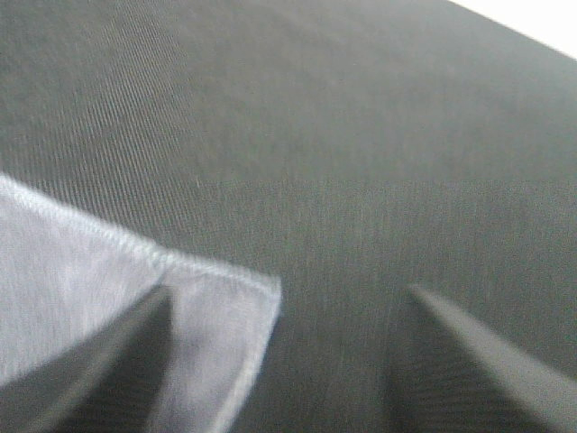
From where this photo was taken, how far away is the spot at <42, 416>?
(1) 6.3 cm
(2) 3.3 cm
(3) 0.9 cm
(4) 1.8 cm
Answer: 1
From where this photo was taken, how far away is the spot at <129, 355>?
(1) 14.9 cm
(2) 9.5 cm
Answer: 2
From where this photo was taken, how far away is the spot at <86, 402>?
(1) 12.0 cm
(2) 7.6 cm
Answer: 2
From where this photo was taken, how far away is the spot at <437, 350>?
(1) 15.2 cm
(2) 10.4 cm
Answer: 2
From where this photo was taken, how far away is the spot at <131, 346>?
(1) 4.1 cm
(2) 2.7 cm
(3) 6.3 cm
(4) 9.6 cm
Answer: 4
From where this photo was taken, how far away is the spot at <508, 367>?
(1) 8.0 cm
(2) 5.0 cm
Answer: 1
